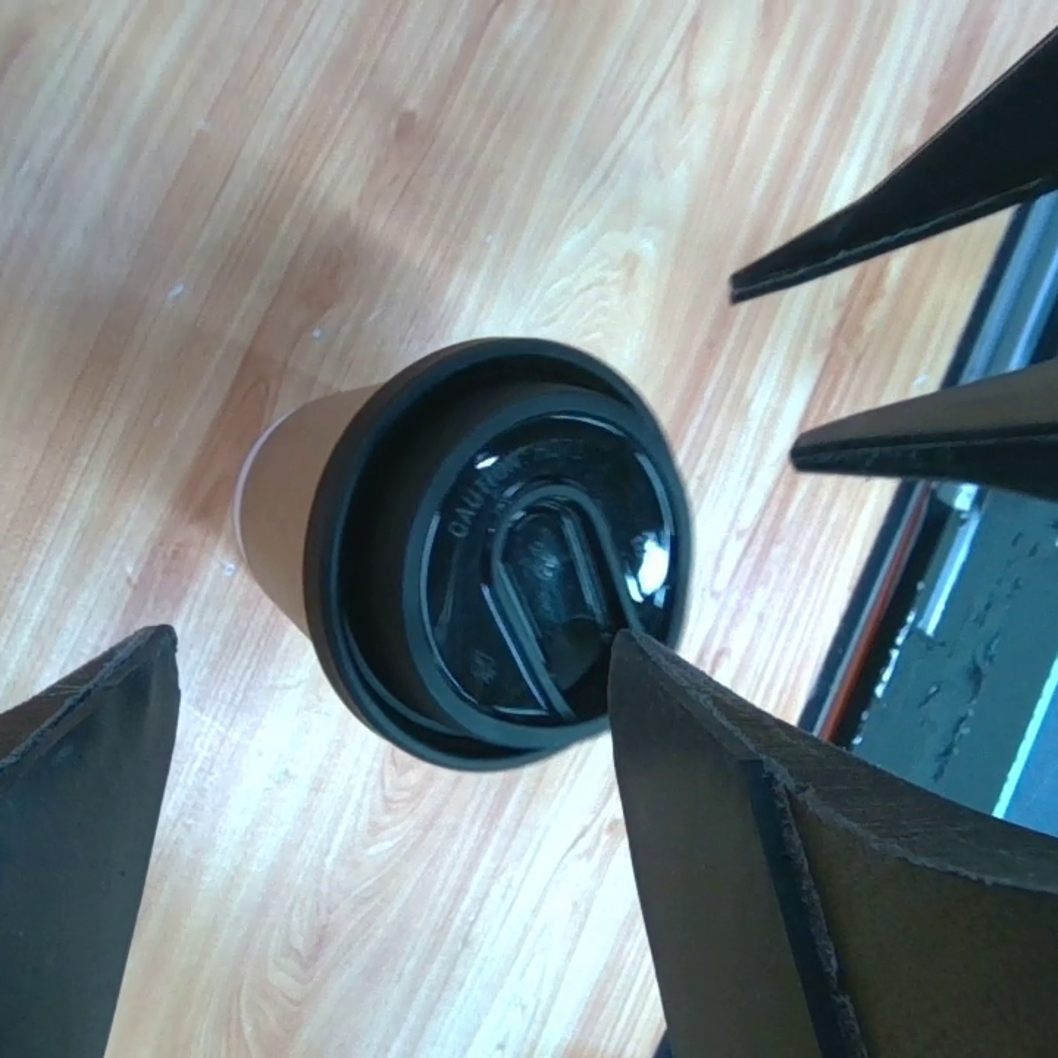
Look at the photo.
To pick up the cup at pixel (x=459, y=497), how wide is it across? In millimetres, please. 80mm
